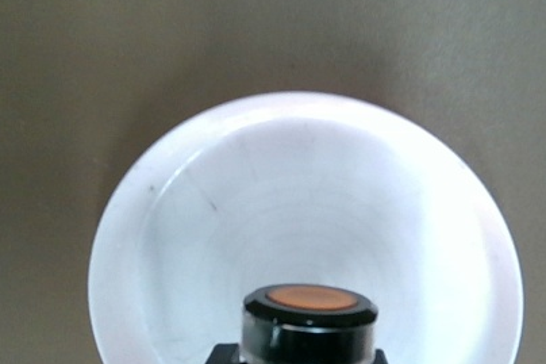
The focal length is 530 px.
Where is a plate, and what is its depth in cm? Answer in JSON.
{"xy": [315, 188], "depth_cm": 22.0}
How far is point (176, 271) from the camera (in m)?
0.231
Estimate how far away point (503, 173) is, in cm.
22.4
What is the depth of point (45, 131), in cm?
23.0
